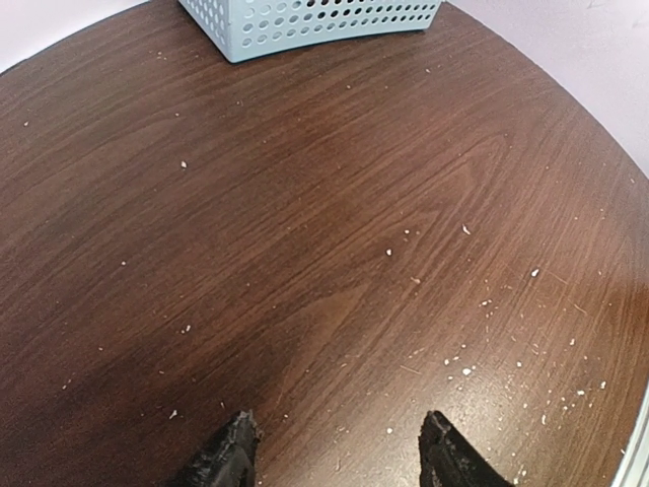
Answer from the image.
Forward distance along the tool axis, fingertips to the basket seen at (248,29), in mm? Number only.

230

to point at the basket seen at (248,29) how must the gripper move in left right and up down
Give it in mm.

left by 74, up by 159

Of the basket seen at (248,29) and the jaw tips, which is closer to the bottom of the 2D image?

the jaw tips

